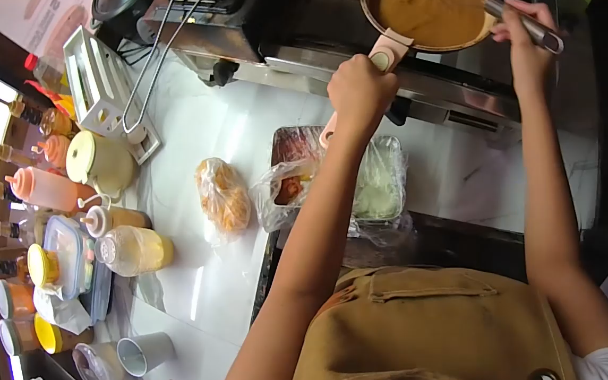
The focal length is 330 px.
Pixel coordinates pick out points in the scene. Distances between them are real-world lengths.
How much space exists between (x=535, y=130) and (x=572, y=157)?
314 millimetres

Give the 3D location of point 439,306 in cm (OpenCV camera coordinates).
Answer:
(10.6, 9.8, 24.0)

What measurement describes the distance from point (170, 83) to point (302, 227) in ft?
1.81

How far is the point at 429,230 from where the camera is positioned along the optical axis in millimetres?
525

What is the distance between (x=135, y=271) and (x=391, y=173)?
1.501 ft

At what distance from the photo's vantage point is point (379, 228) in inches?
18.13

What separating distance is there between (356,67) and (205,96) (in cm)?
40.7

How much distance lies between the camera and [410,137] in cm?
55.2

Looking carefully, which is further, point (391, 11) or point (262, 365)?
point (391, 11)

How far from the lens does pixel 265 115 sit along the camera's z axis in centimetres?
61.8

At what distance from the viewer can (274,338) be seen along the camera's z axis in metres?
0.28

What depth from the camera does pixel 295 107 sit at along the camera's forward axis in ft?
1.99

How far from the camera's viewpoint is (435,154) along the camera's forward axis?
53.6 cm

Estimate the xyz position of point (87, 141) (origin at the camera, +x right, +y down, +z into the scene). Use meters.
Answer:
(-0.439, -0.082, 0.544)

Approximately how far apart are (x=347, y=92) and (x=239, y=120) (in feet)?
1.06

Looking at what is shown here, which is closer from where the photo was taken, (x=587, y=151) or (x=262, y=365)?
(x=262, y=365)

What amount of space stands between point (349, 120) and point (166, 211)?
0.46 metres

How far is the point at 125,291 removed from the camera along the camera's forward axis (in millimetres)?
636

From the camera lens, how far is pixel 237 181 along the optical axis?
0.60 m

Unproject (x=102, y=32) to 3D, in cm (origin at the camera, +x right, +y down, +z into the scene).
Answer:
(-57.2, -39.7, 69.3)
